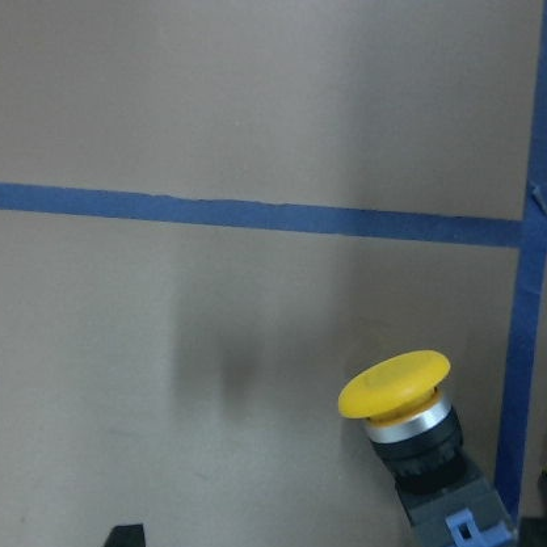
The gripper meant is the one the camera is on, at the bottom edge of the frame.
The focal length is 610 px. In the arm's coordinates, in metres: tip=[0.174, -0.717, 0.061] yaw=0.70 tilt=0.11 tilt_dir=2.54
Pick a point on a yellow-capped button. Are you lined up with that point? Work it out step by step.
Yellow-capped button: at (394, 390)
Where the gripper would land: (319, 470)
Error right in the image ≈ 0.023 m
Error up in the image ≈ 0.035 m
Image right, in the arm's axes = (cos(yaw), sin(yaw)) = (cos(0.70), sin(0.70)) = (0.765, 0.644)
Image up, in the arm's axes = (-sin(yaw), cos(yaw)) = (-0.644, 0.765)
Move = error right × image right + error up × image up = 0.023 × (0.765, 0.644) + 0.035 × (-0.644, 0.765) = (-0.005, 0.042) m
Goal = tip + move = (0.174, -0.717) + (-0.005, 0.042) = (0.169, -0.675) m
Length of the move = √((-0.005)² + 0.042²) = 0.042 m
Lined up (within 0.02 m)? 0.042 ≥ 0.02, so no
